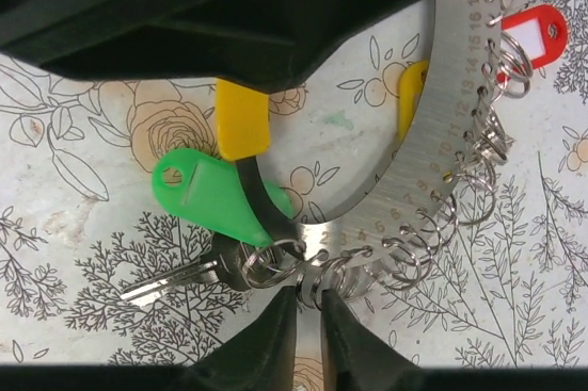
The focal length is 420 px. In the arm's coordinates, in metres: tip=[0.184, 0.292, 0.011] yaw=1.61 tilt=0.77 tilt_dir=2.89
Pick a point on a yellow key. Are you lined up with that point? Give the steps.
Yellow key: at (243, 132)
Where the gripper would land if lowered straight down: (307, 297)
Gap right in the picture ≈ -0.023 m
Gap up in the picture ≈ 0.056 m
Picture right, in the arm's axes = (cos(yaw), sin(yaw)) = (cos(1.61), sin(1.61)) = (-0.039, 0.999)
Picture up, in the arm's axes = (-sin(yaw), cos(yaw)) = (-0.999, -0.039)
Move = gap right × picture right + gap up × picture up = -0.023 × (-0.039, 0.999) + 0.056 × (-0.999, -0.039) = (-0.055, -0.025) m
Goal = tip + move = (0.184, 0.292) + (-0.055, -0.025) = (0.129, 0.267) m
Length of the move = √((-0.055)² + (-0.025)²) = 0.060 m
Lined up (within 0.02 m)? 0.060 ≥ 0.02, so no
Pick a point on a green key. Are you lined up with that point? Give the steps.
Green key: at (195, 185)
Where the gripper would land if lowered straight down: (307, 297)
Gap right in the picture ≈ -0.037 m
Gap up in the picture ≈ 0.040 m
Picture right, in the arm's axes = (cos(yaw), sin(yaw)) = (cos(1.61), sin(1.61)) = (-0.039, 0.999)
Picture up, in the arm's axes = (-sin(yaw), cos(yaw)) = (-0.999, -0.039)
Move = gap right × picture right + gap up × picture up = -0.037 × (-0.039, 0.999) + 0.040 × (-0.999, -0.039) = (-0.039, -0.039) m
Goal = tip + move = (0.184, 0.292) + (-0.039, -0.039) = (0.145, 0.253) m
Length of the move = √((-0.039)² + (-0.039)²) = 0.055 m
Lined up (within 0.02 m)? 0.055 ≥ 0.02, so no
